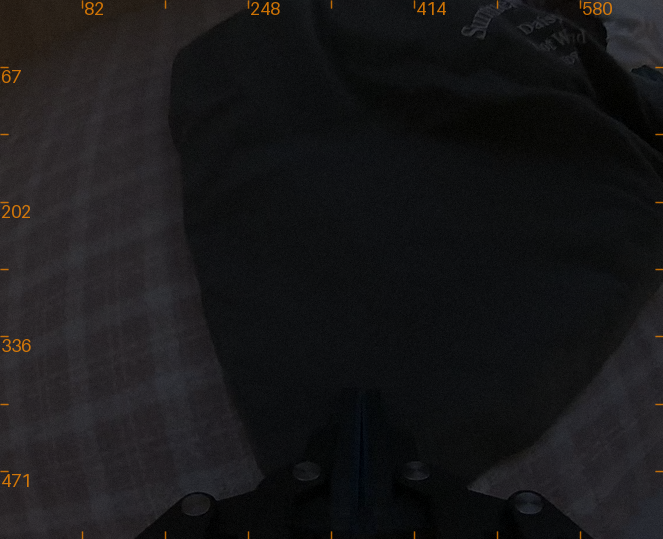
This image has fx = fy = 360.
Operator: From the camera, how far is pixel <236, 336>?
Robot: 14.0 cm
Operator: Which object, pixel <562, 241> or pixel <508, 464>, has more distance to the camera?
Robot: Pixel <562, 241>
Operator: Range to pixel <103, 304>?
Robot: 15.2 cm
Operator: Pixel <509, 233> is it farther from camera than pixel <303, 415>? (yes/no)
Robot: Yes
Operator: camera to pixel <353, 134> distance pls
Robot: 17.6 cm
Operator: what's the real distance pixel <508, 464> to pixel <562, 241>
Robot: 11.0 cm
